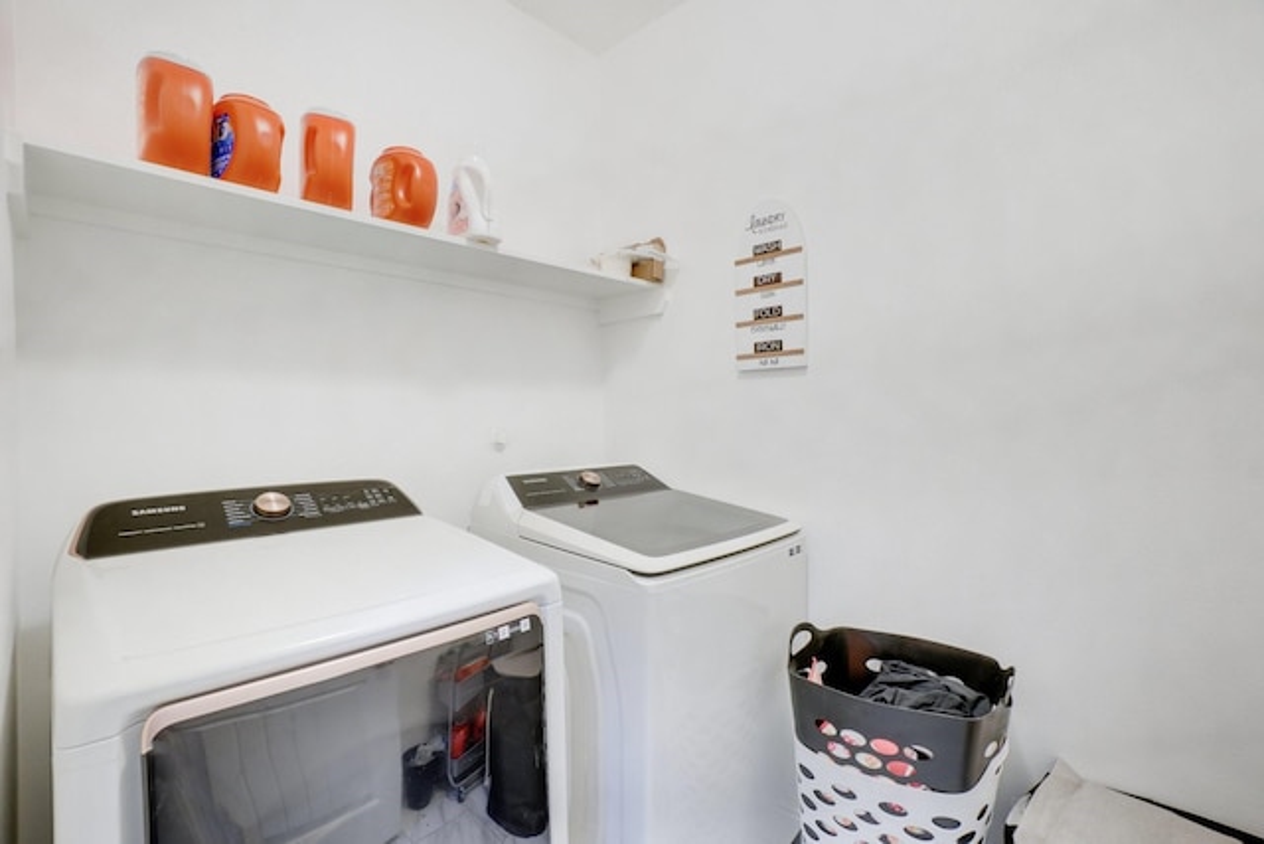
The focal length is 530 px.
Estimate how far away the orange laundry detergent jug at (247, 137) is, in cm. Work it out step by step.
Endpoints: (247, 95), (247, 187)
Physical size ≈ 19.5 cm
Size in the image = 187 − 95 = 92 px
Distance from the camera = focal length × physical size / size in the image = 530 × 19.5 / 92 = 112.3 cm
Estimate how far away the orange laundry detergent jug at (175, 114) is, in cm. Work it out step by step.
Endpoints: (174, 58), (174, 169)
Physical size ≈ 21.7 cm
Size in the image = 169 − 58 = 111 px
Distance from the camera = focal length × physical size / size in the image = 530 × 21.7 / 111 = 103.6 cm
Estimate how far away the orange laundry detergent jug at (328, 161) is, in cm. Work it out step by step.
Endpoints: (329, 113), (326, 206)
Physical size ≈ 22.0 cm
Size in the image = √((329 − 326)² + (206 − 113)²) = 93 px
Distance from the camera = focal length × physical size / size in the image = 530 × 22.0 / 93 = 125.4 cm
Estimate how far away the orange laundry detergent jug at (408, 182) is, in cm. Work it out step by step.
Endpoints: (404, 146), (404, 224)
Physical size ≈ 20.4 cm
Size in the image = 224 − 146 = 78 px
Distance from the camera = focal length × physical size / size in the image = 530 × 20.4 / 78 = 138.6 cm
